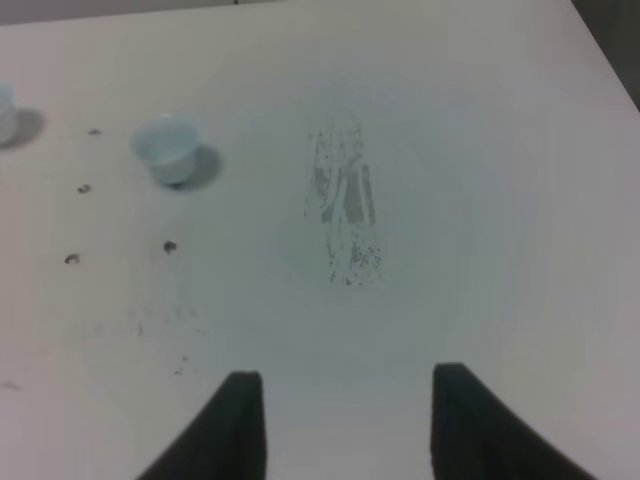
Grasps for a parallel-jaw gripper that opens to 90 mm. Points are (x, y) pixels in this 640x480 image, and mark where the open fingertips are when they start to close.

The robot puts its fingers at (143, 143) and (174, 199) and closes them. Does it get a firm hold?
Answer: Yes

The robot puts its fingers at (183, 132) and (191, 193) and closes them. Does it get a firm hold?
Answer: Yes

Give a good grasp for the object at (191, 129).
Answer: [[126, 176], [218, 152]]

